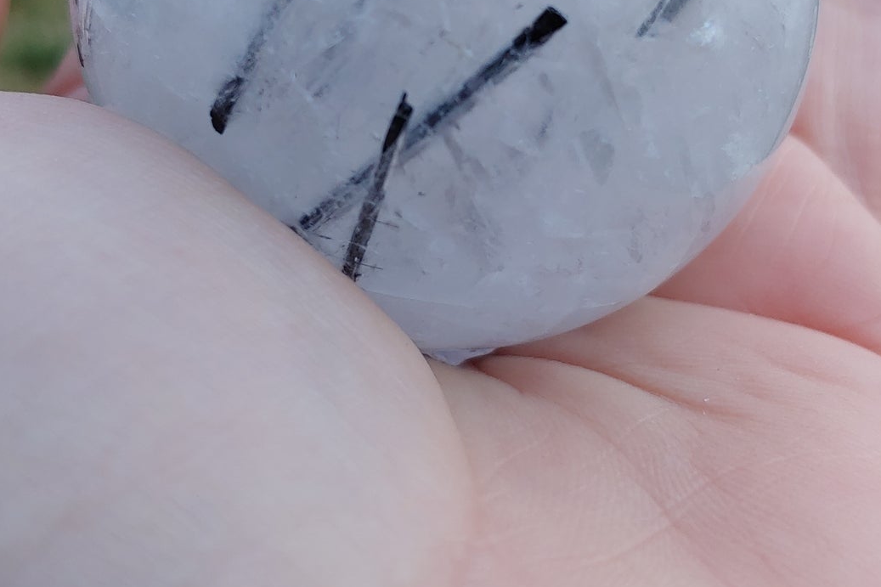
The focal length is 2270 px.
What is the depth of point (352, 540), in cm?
15.5
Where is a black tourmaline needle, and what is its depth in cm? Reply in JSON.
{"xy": [443, 113], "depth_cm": 16.6}
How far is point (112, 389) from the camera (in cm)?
15.4
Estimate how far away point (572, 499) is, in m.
0.167
